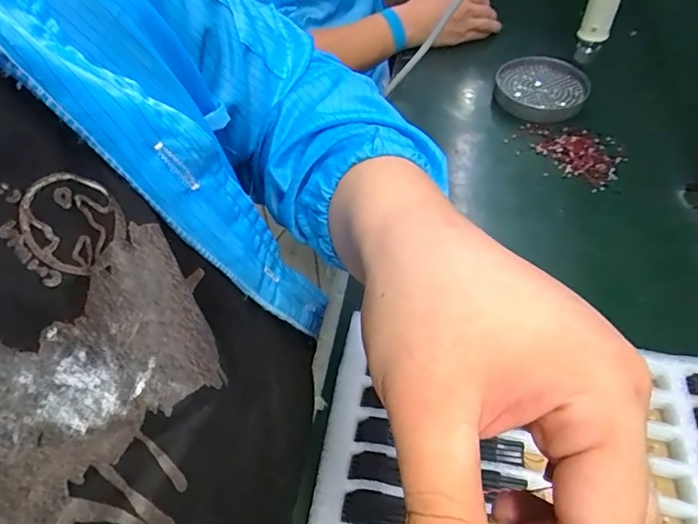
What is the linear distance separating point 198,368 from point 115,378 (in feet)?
0.116

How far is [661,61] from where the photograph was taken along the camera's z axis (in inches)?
28.84

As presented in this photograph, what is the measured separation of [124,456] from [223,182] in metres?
0.124

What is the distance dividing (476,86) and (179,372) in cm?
58.5

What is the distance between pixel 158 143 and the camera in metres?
0.174

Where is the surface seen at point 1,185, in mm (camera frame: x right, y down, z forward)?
(-113, -25, 148)

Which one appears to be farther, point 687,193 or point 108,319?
point 687,193

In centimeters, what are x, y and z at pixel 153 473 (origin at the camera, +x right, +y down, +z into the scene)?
(-8.5, 9.2, 19.8)

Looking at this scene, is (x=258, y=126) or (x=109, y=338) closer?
(x=109, y=338)

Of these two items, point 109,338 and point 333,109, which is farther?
point 333,109

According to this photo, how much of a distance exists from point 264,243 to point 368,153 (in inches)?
3.36

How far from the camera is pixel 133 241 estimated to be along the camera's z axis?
0.179m

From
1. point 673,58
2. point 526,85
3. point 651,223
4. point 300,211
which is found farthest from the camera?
point 673,58

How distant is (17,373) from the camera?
15.2cm

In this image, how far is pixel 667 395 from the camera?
0.337 m

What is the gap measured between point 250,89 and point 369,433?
0.247 meters

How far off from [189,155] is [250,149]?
0.423 ft

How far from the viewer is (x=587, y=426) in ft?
0.386

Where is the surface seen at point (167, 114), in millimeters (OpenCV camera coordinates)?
(-70, -57, 175)

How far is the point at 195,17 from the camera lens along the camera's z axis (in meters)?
0.230

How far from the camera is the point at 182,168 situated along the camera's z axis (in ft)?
0.608

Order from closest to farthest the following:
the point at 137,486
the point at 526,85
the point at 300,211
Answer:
the point at 137,486
the point at 300,211
the point at 526,85

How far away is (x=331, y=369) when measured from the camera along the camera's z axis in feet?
1.195
